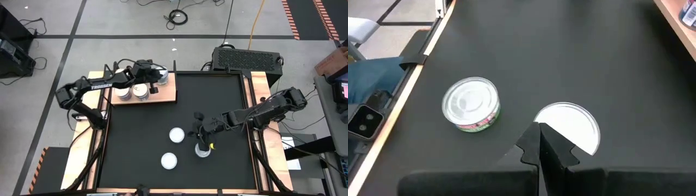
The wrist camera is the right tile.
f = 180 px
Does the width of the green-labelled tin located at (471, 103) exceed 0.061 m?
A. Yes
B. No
A
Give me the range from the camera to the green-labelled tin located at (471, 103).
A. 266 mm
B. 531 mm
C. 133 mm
A
